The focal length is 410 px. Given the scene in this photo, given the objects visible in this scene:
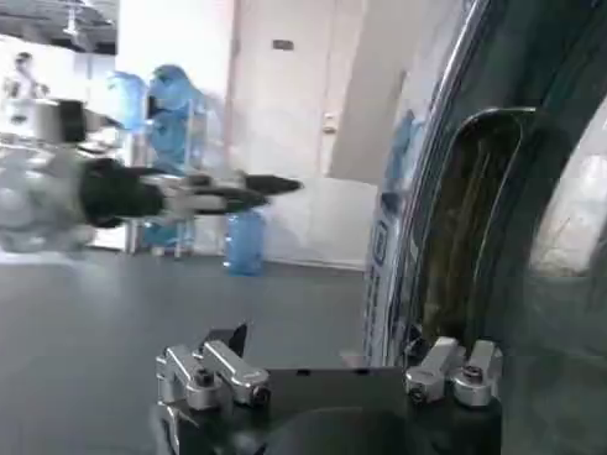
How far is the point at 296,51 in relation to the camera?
10.264 feet

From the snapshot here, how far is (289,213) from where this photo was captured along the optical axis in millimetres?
3270

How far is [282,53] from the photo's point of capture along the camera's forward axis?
313.3 centimetres

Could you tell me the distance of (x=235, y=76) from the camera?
3156mm

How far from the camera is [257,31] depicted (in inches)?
122.78

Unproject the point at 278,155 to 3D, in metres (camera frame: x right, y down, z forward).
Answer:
(-0.192, -0.563, 3.221)

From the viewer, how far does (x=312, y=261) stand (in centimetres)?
330.3

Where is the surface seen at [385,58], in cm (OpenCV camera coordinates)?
(25.8, -53.0, 129.3)

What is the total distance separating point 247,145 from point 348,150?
6.489ft

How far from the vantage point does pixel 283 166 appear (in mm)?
3231

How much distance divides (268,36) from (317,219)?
1437mm

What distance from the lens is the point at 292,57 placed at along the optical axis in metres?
3.13

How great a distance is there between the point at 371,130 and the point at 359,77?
17.2 centimetres

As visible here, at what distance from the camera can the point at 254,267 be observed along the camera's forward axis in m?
2.88

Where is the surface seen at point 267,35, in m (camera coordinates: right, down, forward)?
(-0.270, -1.452, 3.120)
